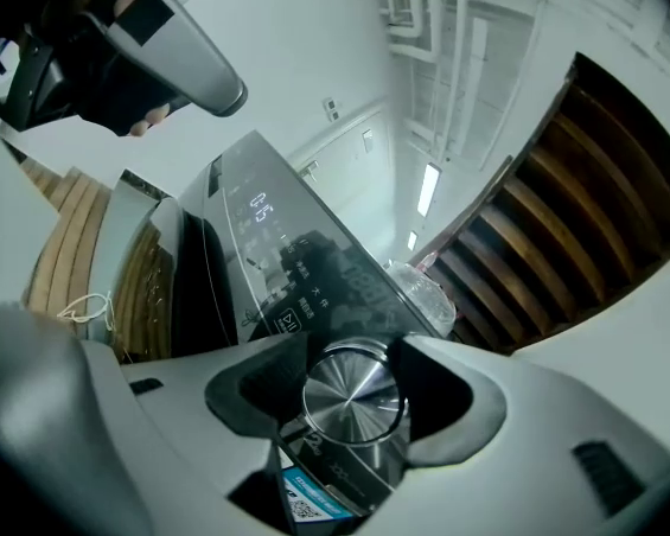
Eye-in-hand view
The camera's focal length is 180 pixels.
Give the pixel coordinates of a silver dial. column 352, row 396
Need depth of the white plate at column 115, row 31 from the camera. I don't see a white plate.
